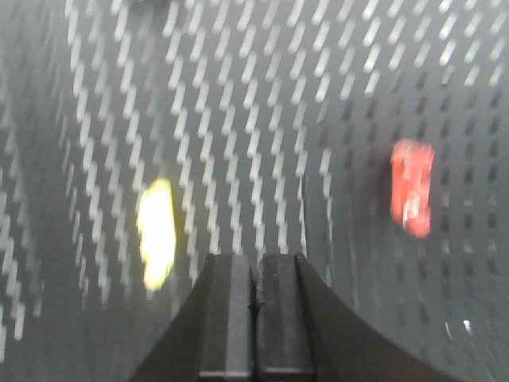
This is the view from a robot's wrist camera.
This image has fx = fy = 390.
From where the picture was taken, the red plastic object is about 264 mm away.
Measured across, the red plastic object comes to 26 mm.
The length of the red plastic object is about 65 mm.
